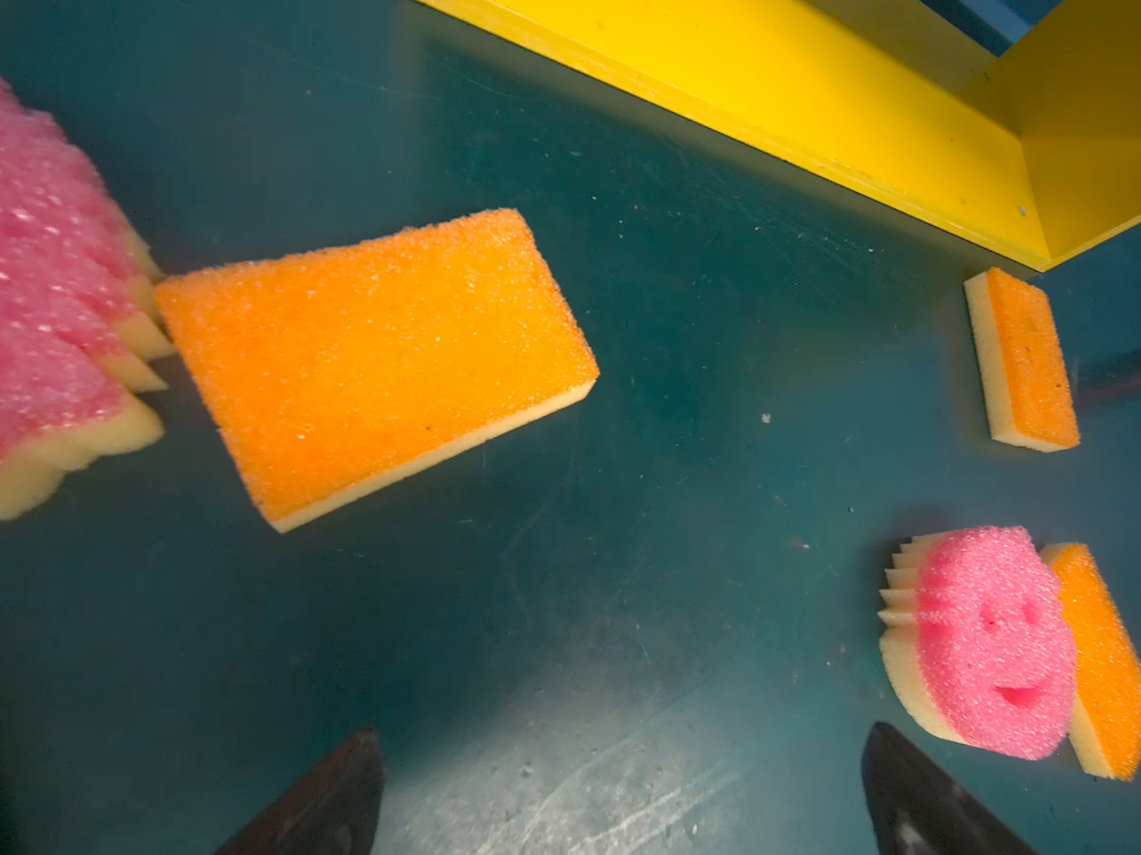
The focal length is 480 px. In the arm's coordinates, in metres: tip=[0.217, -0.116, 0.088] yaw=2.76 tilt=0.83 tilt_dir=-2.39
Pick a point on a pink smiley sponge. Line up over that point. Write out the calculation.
Pink smiley sponge: pixel (975, 645)
Going straight down, the gripper lands at: (517, 692)
Error right in the image ≈ 0.197 m
Error up in the image ≈ 0.009 m
Image right, in the arm's axes = (cos(yaw), sin(yaw)) = (cos(2.76), sin(2.76)) = (-0.928, 0.372)
Image up, in the arm's axes = (-sin(yaw), cos(yaw)) = (-0.372, -0.928)
Move = error right * image right + error up * image up = 0.197 * (-0.928, 0.372) + 0.009 * (-0.372, -0.928) = (-0.186, 0.065) m
New position = tip + move = (0.217, -0.116) + (-0.186, 0.065) = (0.031, -0.051) m
Distance to move = sqrt((-0.186)^2 + 0.065^2) = 0.197 m
Lined up already (within 0.02 m)? 0.197 >= 0.02, so no
